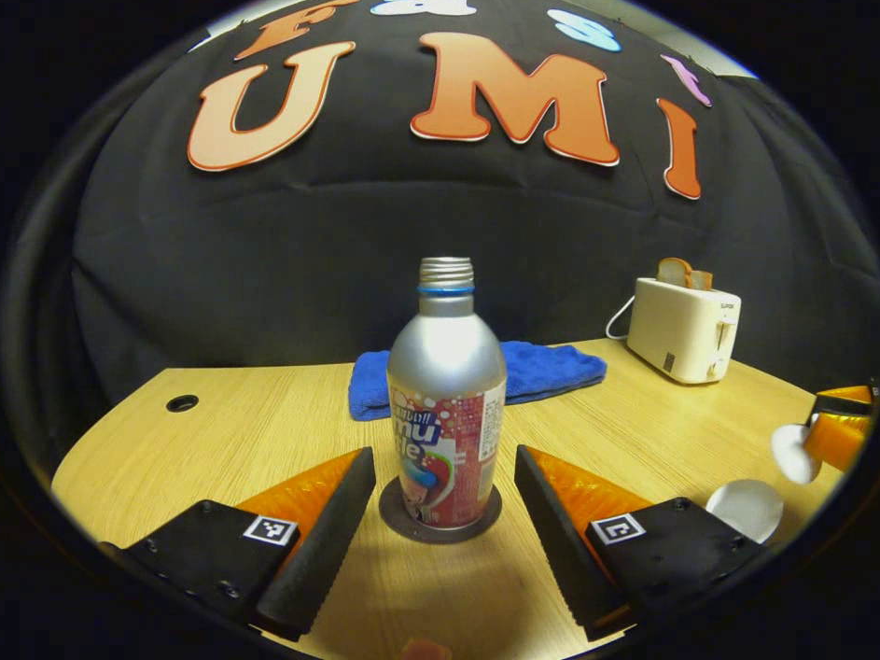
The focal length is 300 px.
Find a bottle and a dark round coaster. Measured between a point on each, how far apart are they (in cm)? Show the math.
Bottle: at (448, 373), depth ≈ 12.9 cm
Dark round coaster: at (394, 513), depth ≈ 18.8 cm
Gap across the image ≈ 14.5 cm
Depth gap = 18.8 - 12.9 = 5.9 cm
Distance = √(gap across the image² + depth gap²) = √(14.5² + 5.9²) = 15.7 cm
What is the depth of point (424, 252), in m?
0.432
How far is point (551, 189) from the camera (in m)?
0.422
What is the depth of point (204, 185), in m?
0.316
